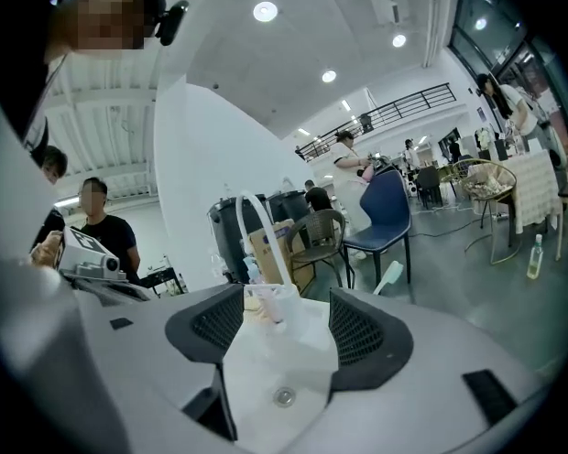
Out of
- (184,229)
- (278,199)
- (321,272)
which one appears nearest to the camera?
(184,229)

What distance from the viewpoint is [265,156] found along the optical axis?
2.506 meters

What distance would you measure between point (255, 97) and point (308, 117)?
257.2cm

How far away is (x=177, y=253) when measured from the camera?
0.662m

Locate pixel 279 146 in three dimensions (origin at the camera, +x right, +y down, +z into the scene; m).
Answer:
(-0.108, -1.996, 3.129)

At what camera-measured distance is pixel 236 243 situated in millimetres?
1127

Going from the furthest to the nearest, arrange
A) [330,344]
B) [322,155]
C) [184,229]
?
[322,155] > [184,229] > [330,344]

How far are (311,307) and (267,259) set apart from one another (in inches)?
30.09

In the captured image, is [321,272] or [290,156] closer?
[321,272]

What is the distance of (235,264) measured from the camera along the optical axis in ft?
3.629

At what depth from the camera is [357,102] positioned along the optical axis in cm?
413.7

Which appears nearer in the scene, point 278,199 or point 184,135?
point 184,135

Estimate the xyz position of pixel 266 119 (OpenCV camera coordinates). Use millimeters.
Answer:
(-813, -4770, 5134)

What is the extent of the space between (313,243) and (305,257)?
28.8 centimetres

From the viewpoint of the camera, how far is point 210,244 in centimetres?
80.7

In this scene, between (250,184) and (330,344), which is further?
(250,184)

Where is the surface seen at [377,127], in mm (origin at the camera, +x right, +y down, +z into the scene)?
(3401, -3580, 3710)

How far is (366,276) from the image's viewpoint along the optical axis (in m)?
1.126

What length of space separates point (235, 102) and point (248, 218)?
5515mm

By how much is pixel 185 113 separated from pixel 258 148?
1839 mm

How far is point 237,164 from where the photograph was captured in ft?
6.049

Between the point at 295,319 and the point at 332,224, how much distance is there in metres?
0.985

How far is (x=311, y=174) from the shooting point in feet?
13.044
